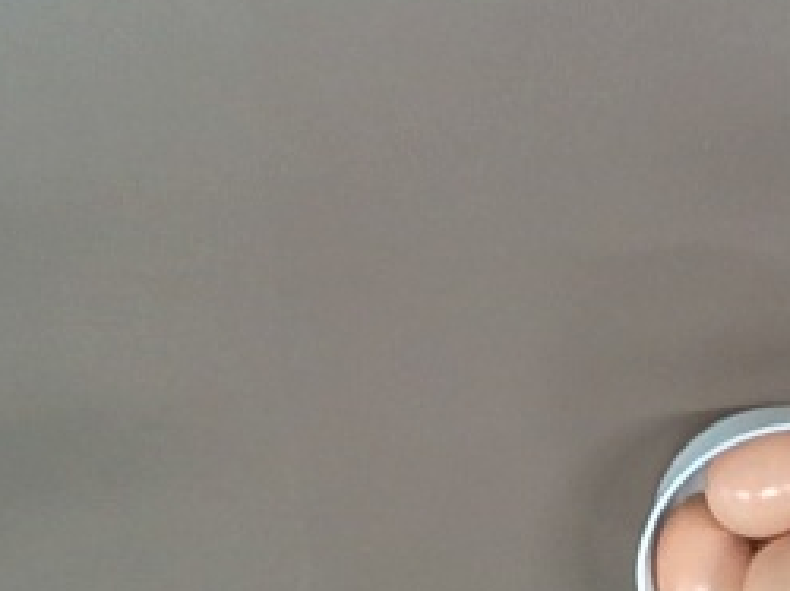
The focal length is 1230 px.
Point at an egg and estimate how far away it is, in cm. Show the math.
Pixel: (763, 485)
Opposite edges: (748, 440), (785, 531)
Size in pixels = sqrt((785 - 748)^2 + (531 - 440)^2) = 98 px
Physical size ≈ 3.5 cm
Depth = focal length * physical size / size in pixels = 1230 * 3.5 / 98 = 43.9 cm
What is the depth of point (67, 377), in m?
0.479
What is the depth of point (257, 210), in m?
0.461
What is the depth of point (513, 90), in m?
0.449
